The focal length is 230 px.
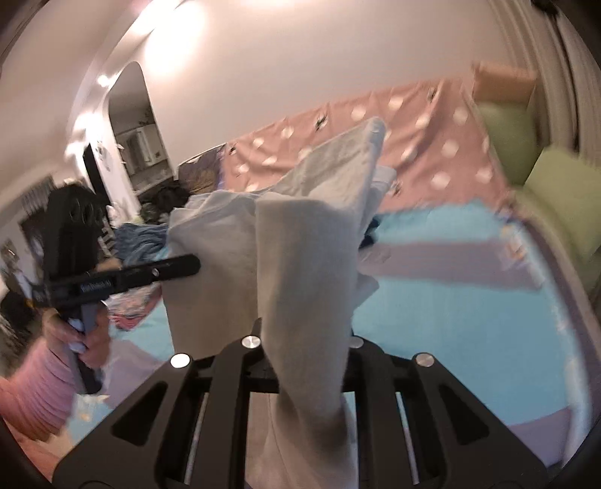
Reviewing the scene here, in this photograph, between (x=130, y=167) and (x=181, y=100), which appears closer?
(x=181, y=100)

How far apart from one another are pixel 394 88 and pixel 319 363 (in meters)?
1.245

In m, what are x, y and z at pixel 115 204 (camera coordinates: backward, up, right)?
(-2.636, 0.530, -2.787)

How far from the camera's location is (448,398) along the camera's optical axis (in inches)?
1.99

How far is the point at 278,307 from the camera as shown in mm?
75

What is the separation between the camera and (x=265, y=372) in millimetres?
73

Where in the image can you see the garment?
[301, 245]

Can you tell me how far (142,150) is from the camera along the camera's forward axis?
3.172m

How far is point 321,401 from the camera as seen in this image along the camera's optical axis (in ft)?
0.223

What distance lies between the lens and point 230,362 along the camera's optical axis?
7.2 centimetres

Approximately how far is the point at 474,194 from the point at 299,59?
114.8 cm

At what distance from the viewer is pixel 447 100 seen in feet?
2.525

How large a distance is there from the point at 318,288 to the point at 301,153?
114.2 centimetres

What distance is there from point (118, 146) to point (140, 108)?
1086 mm

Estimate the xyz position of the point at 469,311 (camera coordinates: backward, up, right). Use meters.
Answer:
(-0.277, -0.112, 0.263)

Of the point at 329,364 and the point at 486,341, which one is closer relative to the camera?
the point at 329,364

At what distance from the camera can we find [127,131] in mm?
2762

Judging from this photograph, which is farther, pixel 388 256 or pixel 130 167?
pixel 130 167
